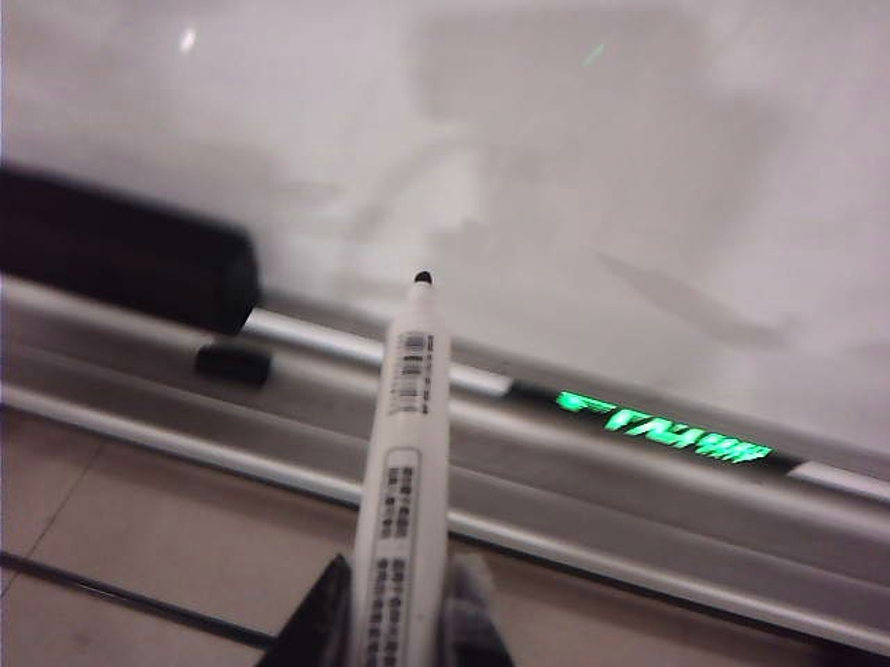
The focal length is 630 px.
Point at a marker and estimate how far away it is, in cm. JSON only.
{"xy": [399, 555], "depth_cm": 9.0}
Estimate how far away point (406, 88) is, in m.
0.196
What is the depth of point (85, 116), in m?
0.239
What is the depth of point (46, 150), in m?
0.260
